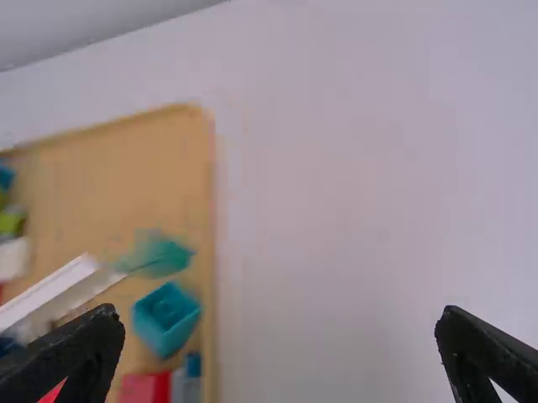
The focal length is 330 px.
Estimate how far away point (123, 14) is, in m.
0.372
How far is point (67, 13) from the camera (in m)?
0.365
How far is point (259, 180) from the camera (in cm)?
25.1
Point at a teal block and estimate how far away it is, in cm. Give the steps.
Location: (167, 319)
Edge pixels: (141, 340), (192, 295)
Span in pixels = √((192 - 141)² + (340 - 295)²) = 68 px
True span ≈ 4.1 cm
Distance = focal length · true span / span in pixels = 330 · 4.1 / 68 = 19.9 cm
